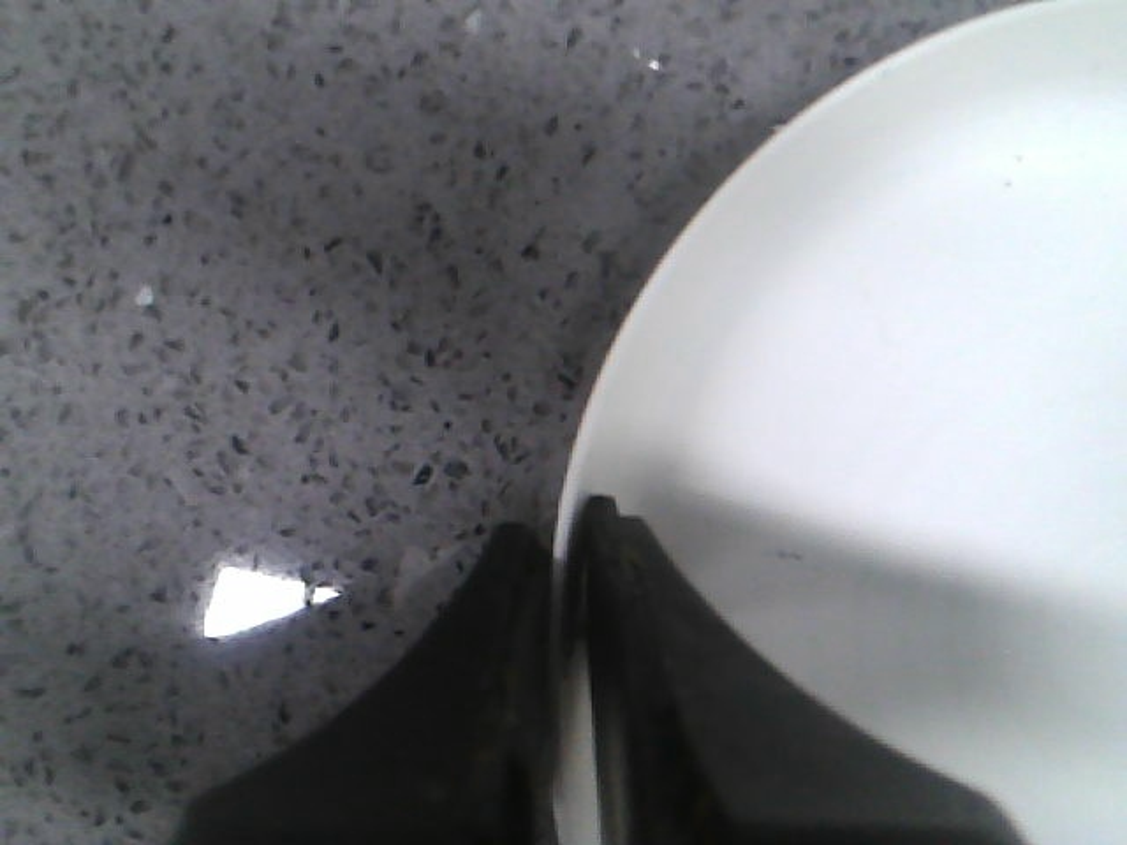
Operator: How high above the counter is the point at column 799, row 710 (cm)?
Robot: 5.6 cm
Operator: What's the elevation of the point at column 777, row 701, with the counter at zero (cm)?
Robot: 5.5 cm
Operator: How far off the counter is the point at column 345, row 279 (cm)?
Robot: 0.0 cm
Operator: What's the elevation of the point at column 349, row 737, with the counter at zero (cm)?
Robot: 5.9 cm
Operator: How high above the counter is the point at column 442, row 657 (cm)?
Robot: 4.4 cm
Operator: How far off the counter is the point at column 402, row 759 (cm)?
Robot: 6.2 cm
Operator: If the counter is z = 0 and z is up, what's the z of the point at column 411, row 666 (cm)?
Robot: 4.6 cm
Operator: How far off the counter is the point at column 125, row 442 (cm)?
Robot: 0.0 cm
